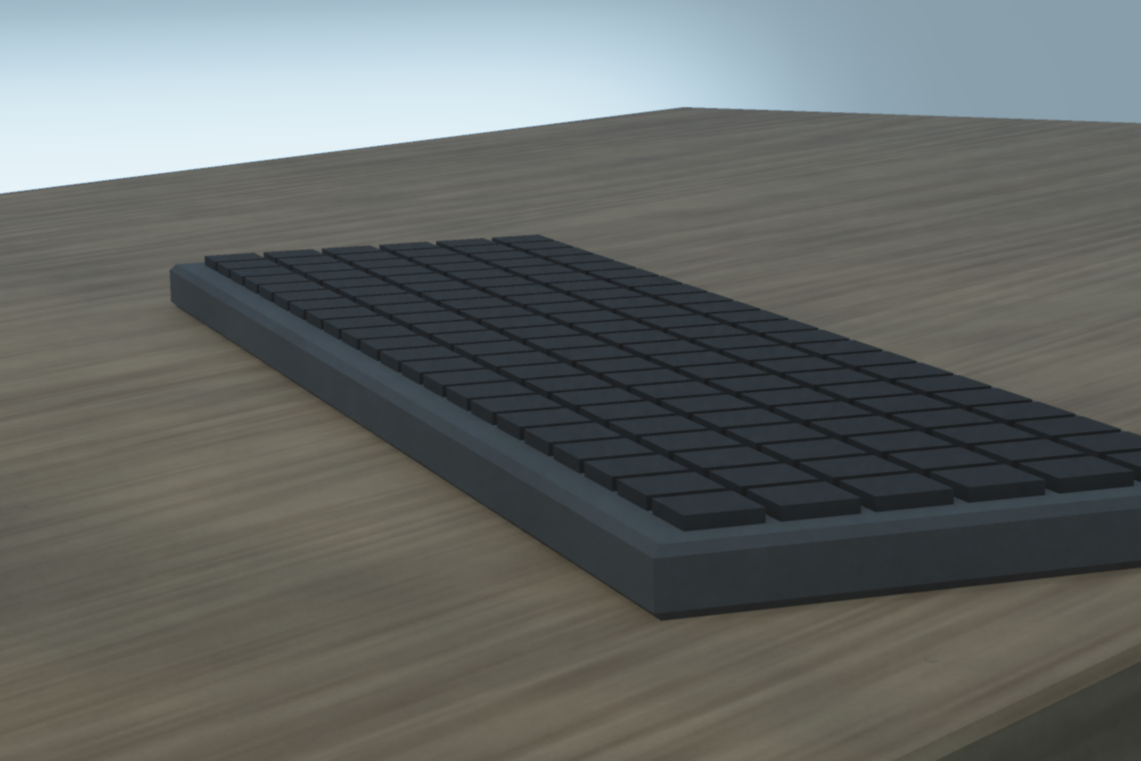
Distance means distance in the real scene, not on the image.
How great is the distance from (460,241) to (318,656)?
0.442 meters

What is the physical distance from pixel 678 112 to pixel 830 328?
815 millimetres

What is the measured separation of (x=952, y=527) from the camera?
0.523m

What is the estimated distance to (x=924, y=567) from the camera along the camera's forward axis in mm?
522

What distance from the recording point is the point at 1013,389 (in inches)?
28.71

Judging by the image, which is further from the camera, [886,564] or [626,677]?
[886,564]

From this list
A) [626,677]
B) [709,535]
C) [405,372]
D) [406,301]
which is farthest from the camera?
[406,301]

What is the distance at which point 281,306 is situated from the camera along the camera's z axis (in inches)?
31.72

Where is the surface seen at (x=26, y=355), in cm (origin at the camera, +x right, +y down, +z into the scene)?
(-15.6, -0.7, 82.2)

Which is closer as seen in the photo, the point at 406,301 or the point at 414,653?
the point at 414,653

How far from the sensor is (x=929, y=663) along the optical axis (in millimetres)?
477

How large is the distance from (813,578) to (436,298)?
299 millimetres

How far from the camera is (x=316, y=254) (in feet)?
2.949

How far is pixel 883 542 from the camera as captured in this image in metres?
0.518

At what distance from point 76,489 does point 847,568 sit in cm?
19.8

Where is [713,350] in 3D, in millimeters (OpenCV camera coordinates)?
(35, -7, 702)

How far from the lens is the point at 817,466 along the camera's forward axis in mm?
555

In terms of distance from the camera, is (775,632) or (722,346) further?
(722,346)

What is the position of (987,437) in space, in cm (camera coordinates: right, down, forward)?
(8.5, 1.1, 58.0)

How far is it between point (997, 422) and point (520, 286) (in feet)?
0.786

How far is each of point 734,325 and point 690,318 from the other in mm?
14

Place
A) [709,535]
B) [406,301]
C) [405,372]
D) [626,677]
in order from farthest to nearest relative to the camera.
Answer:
1. [406,301]
2. [405,372]
3. [709,535]
4. [626,677]

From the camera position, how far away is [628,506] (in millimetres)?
537
